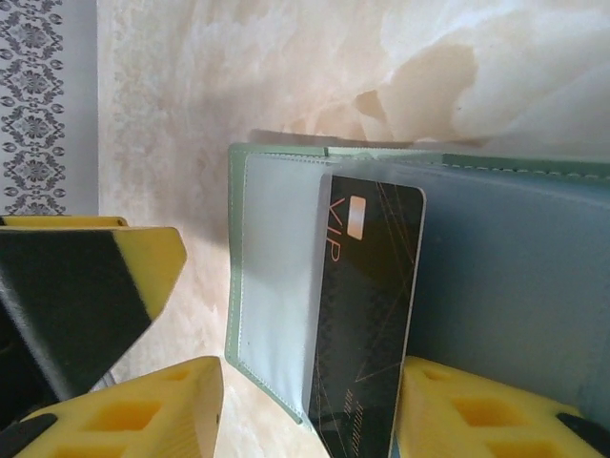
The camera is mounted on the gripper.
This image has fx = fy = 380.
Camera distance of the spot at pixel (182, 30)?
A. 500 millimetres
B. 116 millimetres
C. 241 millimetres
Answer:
C. 241 millimetres
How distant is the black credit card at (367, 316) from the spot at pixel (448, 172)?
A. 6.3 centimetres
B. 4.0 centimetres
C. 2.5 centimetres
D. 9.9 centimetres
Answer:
B. 4.0 centimetres
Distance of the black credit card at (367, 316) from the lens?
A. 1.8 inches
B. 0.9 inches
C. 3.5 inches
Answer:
C. 3.5 inches
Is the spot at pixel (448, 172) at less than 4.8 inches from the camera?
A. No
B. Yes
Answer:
B. Yes
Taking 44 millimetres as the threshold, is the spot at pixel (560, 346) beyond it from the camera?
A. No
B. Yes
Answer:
B. Yes
